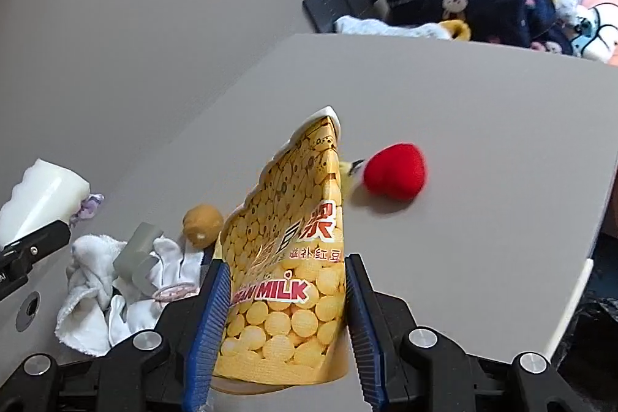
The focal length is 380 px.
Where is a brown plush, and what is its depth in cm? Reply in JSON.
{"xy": [204, 224], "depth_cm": 31.9}
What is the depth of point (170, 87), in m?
0.502
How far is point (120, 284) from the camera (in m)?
0.330
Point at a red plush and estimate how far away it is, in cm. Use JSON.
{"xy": [394, 169], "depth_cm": 26.1}
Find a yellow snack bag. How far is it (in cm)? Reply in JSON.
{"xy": [286, 271], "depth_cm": 10.8}
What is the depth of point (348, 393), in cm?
18.9
